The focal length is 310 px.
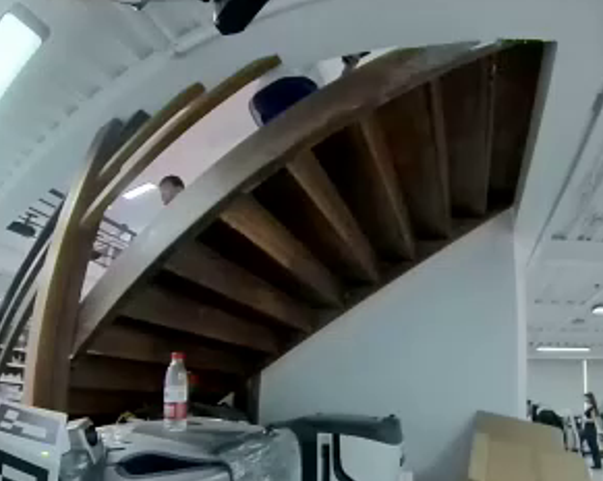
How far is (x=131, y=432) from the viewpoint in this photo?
0.783 metres

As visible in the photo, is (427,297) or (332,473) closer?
(332,473)

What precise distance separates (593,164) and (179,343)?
2.574 metres

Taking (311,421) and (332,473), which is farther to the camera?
(311,421)

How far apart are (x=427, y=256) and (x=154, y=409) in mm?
1909

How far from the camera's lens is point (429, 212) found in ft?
5.507

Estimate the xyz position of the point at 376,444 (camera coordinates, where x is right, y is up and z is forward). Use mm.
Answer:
(297, -926, 1200)

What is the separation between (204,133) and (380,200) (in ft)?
2.532

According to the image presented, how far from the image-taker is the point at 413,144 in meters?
1.279

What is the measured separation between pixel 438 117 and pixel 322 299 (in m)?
1.174

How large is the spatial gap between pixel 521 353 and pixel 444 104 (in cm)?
152.0

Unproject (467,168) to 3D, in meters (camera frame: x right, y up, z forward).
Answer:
(0.822, 0.417, 1.520)

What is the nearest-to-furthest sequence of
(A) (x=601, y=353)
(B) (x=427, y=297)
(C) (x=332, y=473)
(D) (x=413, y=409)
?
(C) (x=332, y=473) < (D) (x=413, y=409) < (B) (x=427, y=297) < (A) (x=601, y=353)

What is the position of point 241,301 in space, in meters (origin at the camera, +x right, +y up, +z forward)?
(-0.286, -0.274, 1.505)

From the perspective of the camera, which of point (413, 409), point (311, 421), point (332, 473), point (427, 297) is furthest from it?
point (427, 297)

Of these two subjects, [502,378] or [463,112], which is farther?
[502,378]

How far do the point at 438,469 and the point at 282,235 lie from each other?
158.5cm

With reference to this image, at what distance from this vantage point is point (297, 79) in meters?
1.185

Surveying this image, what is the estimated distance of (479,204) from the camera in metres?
1.739

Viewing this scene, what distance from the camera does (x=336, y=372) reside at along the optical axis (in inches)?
74.89

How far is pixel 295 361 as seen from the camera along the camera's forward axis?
2055 millimetres

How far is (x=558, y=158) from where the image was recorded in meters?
1.215

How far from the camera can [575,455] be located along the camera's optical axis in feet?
2.503
